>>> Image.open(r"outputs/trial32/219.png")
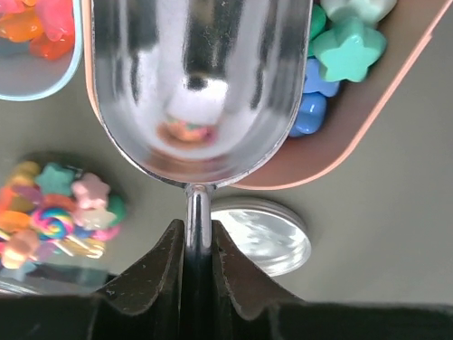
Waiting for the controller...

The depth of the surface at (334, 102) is 15 cm.
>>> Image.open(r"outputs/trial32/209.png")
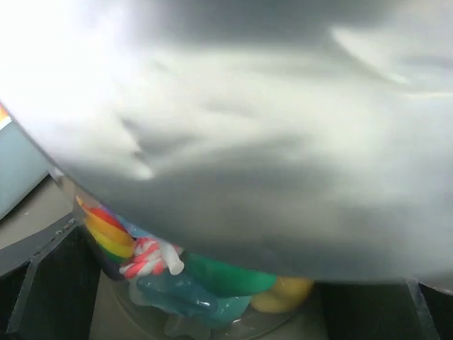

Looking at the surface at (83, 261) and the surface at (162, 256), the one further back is the surface at (83, 261).
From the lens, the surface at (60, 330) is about 10 cm away.
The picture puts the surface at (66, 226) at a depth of 11 cm.
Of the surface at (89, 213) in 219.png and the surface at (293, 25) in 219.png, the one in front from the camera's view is the surface at (293, 25) in 219.png.
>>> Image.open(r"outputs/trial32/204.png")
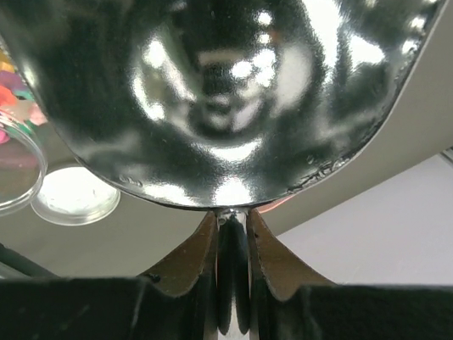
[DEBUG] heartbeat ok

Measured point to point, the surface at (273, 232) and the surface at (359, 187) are 17 cm apart.
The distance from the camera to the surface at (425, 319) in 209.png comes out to 7 cm.
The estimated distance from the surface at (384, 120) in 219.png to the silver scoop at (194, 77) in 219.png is 11 cm.
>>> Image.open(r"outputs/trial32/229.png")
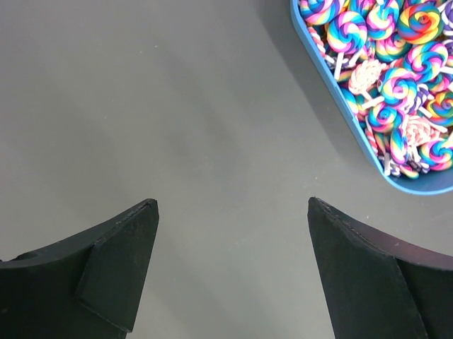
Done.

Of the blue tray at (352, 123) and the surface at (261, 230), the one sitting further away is the surface at (261, 230).
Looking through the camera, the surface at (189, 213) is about 28 cm away.
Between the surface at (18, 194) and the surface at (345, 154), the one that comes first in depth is the surface at (345, 154).
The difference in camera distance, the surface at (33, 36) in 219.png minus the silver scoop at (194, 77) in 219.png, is 3 cm.
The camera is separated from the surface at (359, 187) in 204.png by 57 cm.
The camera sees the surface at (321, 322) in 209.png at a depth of 13 cm.
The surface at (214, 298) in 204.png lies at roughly 9 cm from the camera.
